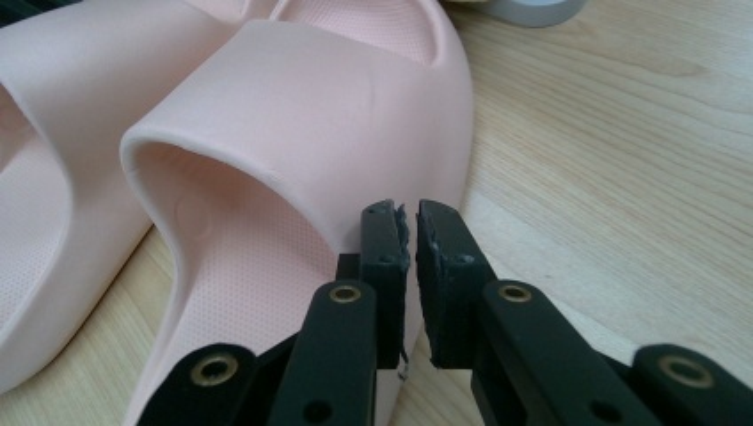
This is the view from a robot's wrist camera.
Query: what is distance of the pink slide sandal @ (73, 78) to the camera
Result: 0.15 m
